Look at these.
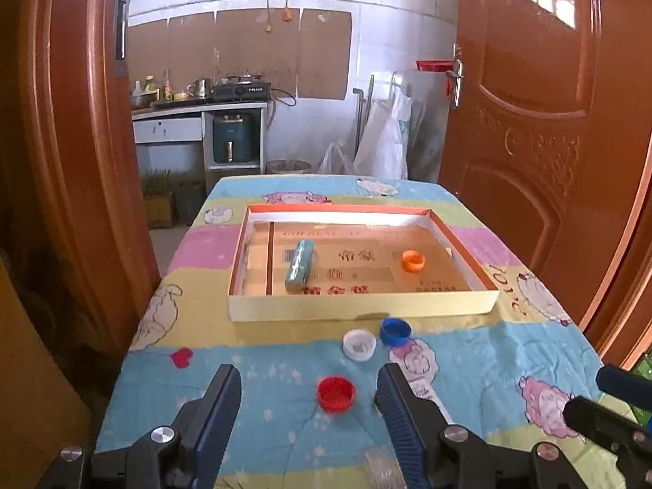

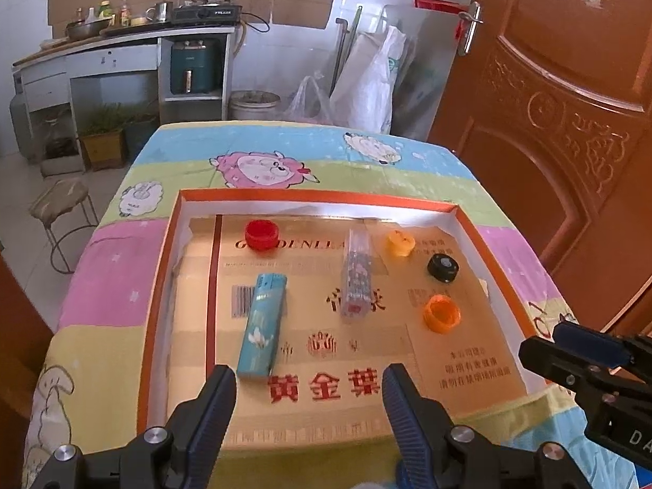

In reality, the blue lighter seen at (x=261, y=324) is 2.3 cm wide.
